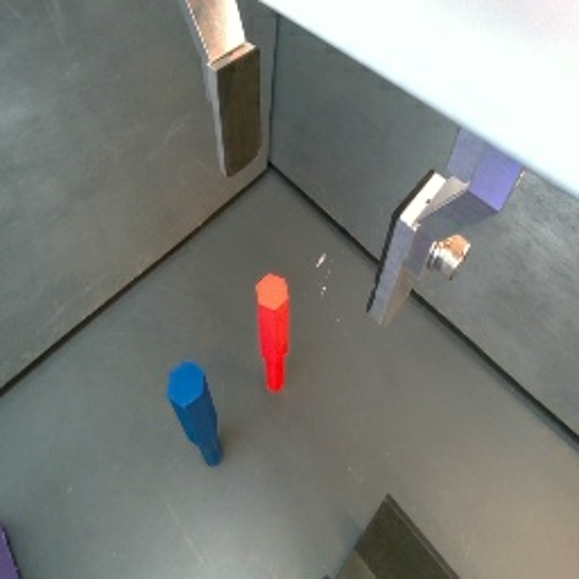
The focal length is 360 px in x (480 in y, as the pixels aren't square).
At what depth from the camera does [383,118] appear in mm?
357

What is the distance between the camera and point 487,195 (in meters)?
0.088

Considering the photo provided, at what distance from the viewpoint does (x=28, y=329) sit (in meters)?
0.310

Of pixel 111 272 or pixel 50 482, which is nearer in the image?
pixel 50 482

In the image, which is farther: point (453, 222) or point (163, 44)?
point (163, 44)

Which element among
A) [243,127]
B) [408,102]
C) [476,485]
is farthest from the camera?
[408,102]

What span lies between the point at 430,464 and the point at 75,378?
0.308 meters

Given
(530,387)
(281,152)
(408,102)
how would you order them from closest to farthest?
(530,387), (408,102), (281,152)

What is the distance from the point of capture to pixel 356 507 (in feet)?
0.871

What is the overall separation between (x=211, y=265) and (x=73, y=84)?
0.577 ft

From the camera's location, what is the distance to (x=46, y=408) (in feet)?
0.989

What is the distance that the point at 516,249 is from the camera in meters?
0.300

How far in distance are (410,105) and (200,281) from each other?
24.3 centimetres

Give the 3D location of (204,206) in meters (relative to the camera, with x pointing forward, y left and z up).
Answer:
(0.392, 0.086, 0.071)

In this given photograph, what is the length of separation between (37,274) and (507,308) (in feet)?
1.360

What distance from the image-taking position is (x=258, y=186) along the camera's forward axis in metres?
0.429

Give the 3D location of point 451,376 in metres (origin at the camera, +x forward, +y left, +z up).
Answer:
(0.314, -0.150, -0.057)

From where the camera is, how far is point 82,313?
332 mm

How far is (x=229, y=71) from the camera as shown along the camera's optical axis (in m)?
0.113

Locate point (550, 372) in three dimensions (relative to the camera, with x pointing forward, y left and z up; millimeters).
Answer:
(290, -222, -50)

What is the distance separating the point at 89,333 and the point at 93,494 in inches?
4.54

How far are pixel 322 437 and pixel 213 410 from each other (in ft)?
0.331

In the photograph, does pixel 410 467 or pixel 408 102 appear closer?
pixel 410 467
